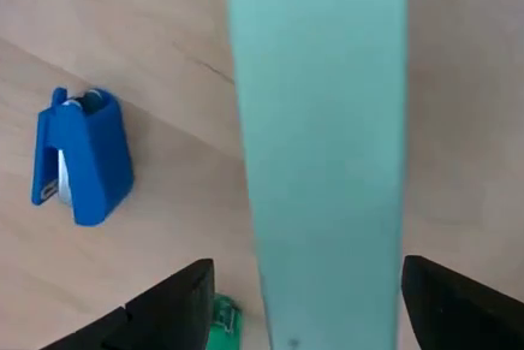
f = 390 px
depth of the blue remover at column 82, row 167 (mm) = 107
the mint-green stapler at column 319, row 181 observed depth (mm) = 65
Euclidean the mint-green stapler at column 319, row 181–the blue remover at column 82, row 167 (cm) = 7
